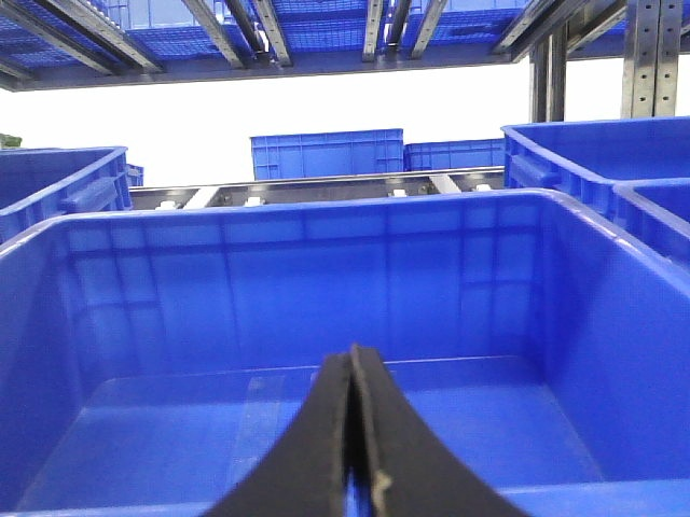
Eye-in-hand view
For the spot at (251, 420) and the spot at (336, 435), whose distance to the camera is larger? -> the spot at (251, 420)
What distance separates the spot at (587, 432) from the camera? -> approx. 37.9 centimeters
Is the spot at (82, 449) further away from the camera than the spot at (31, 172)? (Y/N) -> N
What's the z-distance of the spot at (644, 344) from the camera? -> approx. 30.6 centimeters
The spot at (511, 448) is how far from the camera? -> approx. 38.4 centimeters
